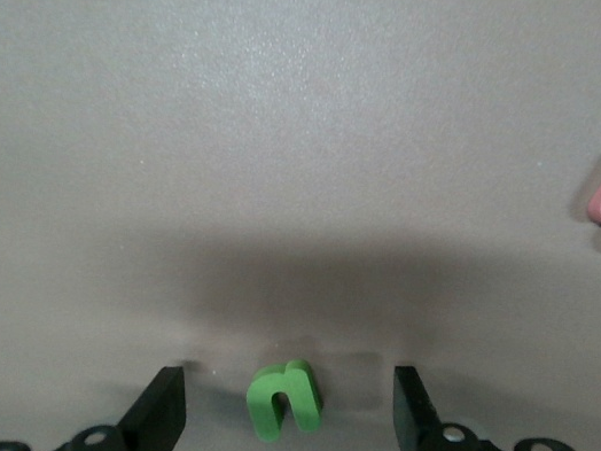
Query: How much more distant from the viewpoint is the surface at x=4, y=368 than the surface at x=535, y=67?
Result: Roughly 23 mm.
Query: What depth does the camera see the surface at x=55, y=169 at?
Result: Close to 154 mm.
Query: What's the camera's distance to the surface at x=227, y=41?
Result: Close to 146 mm.
